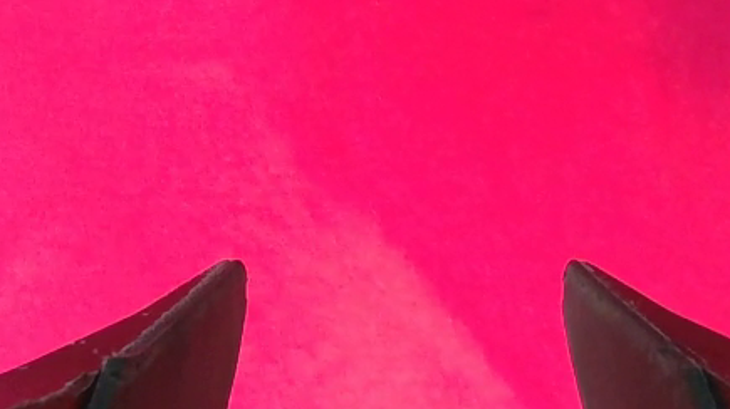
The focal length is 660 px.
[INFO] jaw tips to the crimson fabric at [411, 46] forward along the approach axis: 8.6 cm.
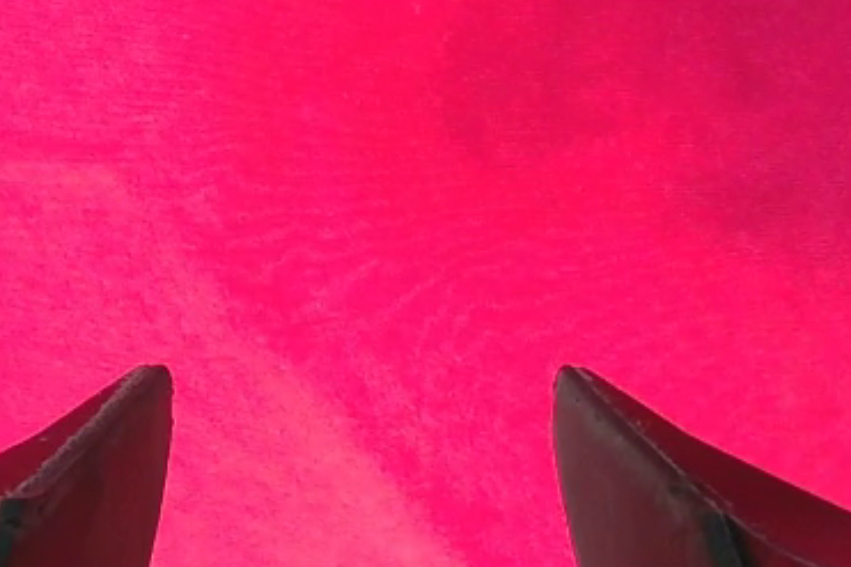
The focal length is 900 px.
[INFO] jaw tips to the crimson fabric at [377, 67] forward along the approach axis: 6.2 cm.
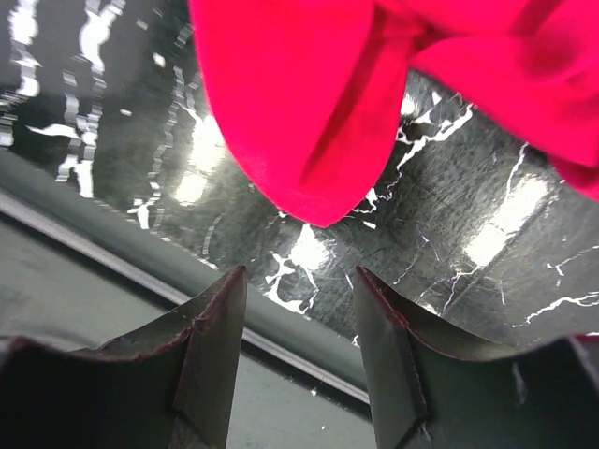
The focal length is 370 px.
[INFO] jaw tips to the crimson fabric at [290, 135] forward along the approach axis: 3.7 cm.
